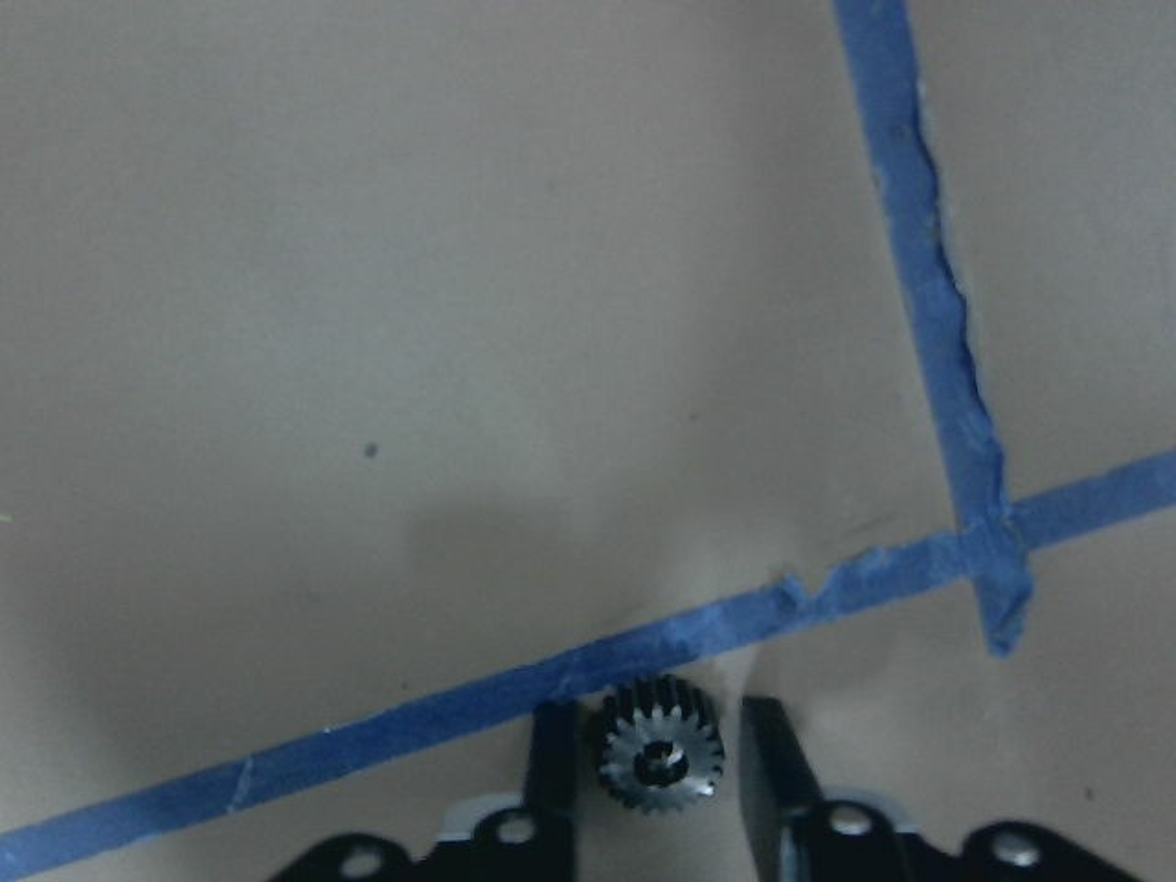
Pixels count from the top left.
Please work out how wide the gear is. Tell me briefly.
The gear: about 2.1 centimeters.
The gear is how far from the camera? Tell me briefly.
14.8 centimeters or so.
